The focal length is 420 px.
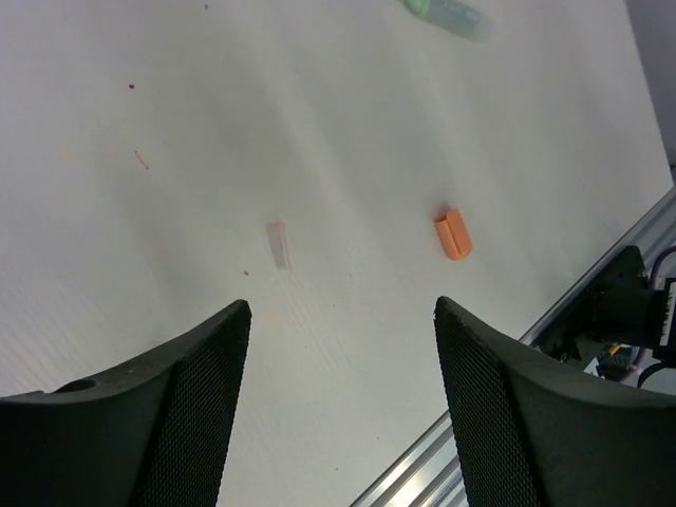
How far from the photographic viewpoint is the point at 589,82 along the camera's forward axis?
18.31 inches

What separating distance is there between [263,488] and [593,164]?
1.552 feet

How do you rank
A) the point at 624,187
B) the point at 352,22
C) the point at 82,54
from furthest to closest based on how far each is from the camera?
the point at 624,187
the point at 352,22
the point at 82,54

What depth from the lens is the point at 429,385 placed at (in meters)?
0.368

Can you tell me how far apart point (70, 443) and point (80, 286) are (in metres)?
0.224

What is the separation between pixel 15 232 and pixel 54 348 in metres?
0.069

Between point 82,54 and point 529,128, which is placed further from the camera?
point 529,128

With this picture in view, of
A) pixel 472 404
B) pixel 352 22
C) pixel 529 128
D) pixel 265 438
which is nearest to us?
pixel 472 404

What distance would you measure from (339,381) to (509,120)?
0.975 feet

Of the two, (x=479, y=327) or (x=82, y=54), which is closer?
(x=479, y=327)

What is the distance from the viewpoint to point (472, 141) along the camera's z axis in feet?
1.261

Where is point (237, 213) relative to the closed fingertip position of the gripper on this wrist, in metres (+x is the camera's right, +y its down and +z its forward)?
(-0.072, -0.047, 0.136)

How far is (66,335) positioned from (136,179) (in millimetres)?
102

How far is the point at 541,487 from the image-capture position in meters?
0.070

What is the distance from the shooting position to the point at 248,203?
289 mm

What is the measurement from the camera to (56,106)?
9.27 inches

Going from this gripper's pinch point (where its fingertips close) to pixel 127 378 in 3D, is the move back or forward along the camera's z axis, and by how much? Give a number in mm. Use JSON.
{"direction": "back", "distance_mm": 69}

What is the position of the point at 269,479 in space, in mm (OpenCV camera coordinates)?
(-54, 164, 301)

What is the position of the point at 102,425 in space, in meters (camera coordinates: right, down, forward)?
(-0.036, 0.025, 0.061)

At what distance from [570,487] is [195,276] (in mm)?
250

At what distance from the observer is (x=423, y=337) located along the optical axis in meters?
0.362

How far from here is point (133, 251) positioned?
256 millimetres

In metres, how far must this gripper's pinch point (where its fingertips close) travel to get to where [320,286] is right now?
0.168

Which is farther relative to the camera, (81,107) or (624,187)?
(624,187)

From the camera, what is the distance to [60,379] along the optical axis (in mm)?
240

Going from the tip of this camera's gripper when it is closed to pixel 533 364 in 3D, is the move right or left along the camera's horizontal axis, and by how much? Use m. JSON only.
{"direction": "right", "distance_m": 0.041}

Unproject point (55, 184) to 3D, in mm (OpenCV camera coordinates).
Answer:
(-166, -41, 236)
